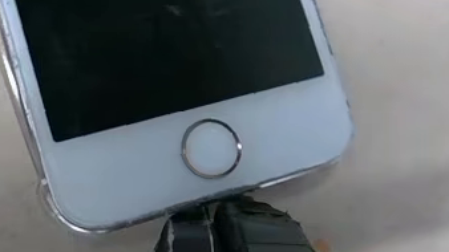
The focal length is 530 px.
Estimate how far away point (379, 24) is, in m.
0.114
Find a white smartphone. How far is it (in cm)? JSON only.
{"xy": [156, 25], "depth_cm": 9.5}
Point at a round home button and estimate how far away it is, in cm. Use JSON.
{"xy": [211, 147], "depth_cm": 9.6}
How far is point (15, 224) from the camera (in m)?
0.095
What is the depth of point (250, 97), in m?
0.099
